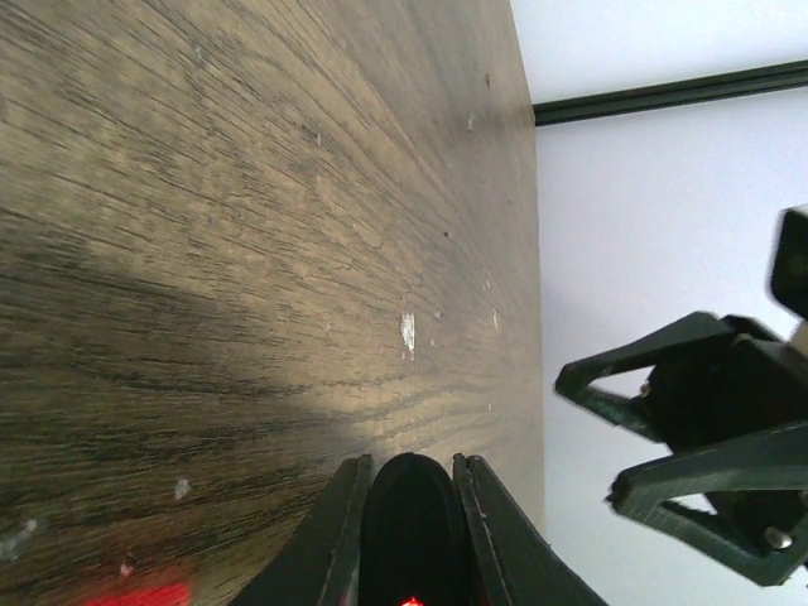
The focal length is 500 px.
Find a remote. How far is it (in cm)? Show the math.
Pixel: (407, 525)
Opposite edges: (361, 529), (467, 529)
Apparent size = 467 - 361 = 106 px
Physical size ≈ 1.4 cm
Depth = focal length * physical size / apparent size = 500 * 1.4 / 106 = 6.6 cm
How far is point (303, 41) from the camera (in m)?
0.128
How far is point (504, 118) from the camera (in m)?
0.490
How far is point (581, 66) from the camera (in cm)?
78.0
